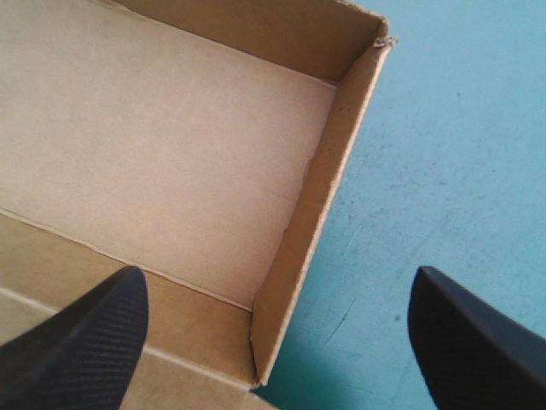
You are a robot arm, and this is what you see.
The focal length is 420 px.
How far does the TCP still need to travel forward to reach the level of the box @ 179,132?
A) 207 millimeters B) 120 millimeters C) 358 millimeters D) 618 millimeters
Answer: A
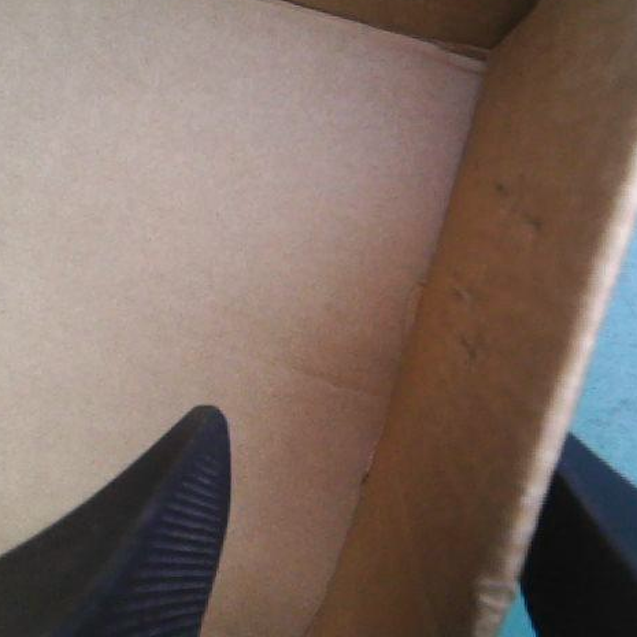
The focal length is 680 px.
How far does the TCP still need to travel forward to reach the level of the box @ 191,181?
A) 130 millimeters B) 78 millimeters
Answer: B
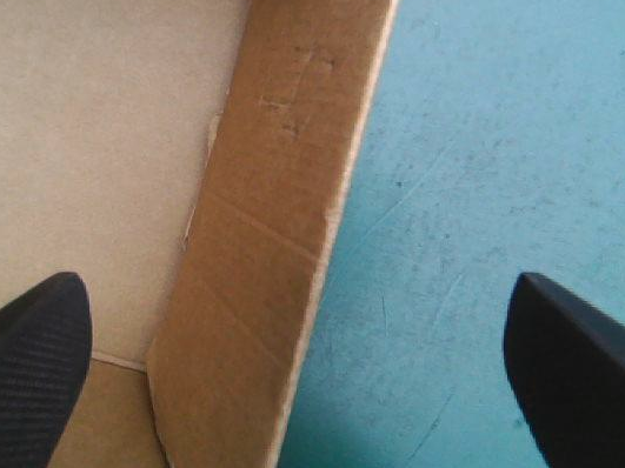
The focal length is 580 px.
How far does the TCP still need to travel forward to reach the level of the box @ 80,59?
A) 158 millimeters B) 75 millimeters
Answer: A
